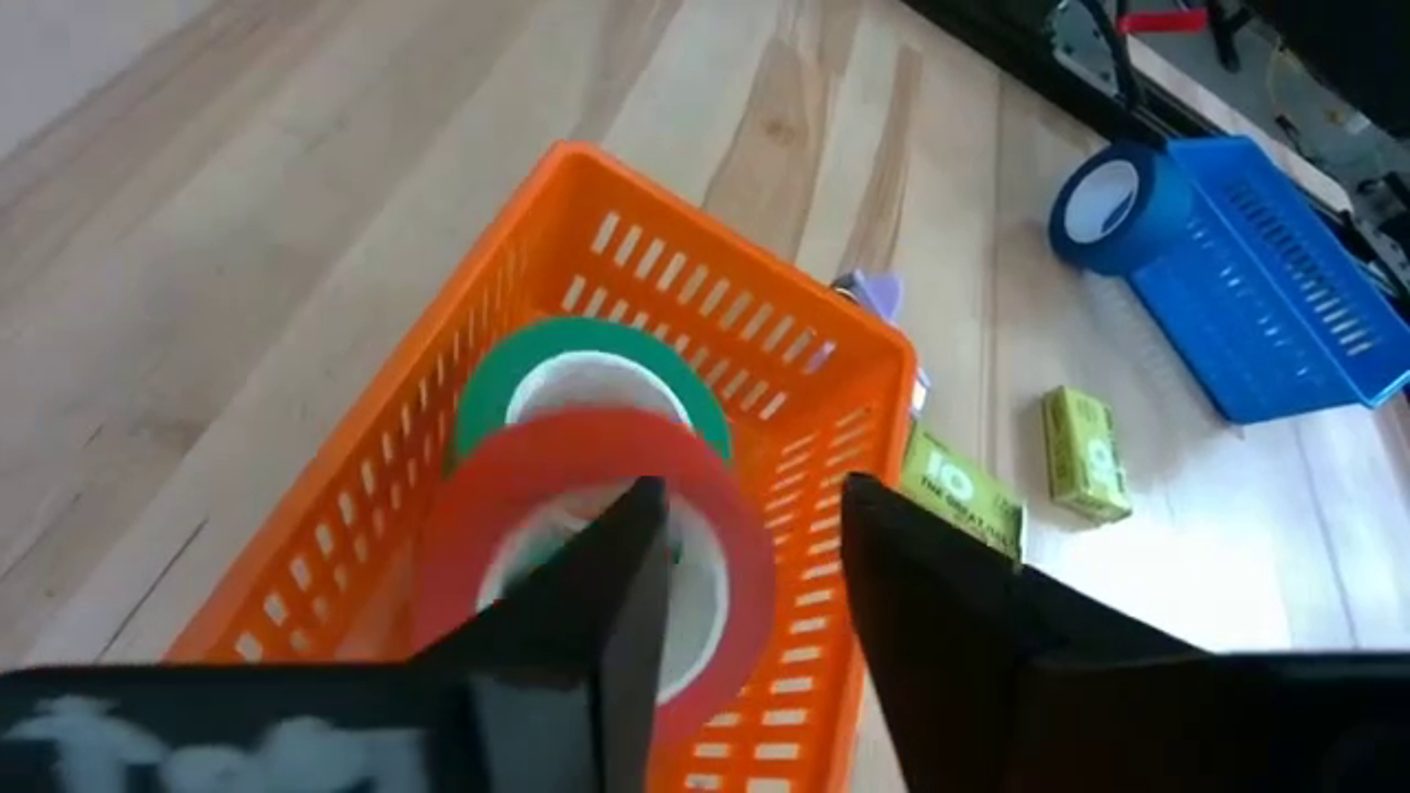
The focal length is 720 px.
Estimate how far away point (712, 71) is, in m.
0.32
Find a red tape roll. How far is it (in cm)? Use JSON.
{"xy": [580, 450], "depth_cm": 11.0}
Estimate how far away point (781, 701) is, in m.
0.16
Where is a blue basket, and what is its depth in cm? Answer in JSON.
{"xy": [1289, 338], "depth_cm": 32.9}
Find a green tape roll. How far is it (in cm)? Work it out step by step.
Location: (576, 362)
Edges: (465, 388), (708, 388)
Span in pixels = 708 - 465 = 243 px
Real span: about 5.4 cm
Distance = focal length * real span / span in pixels = 720 * 5.4 / 243 = 16.0 cm
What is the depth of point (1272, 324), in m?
0.33
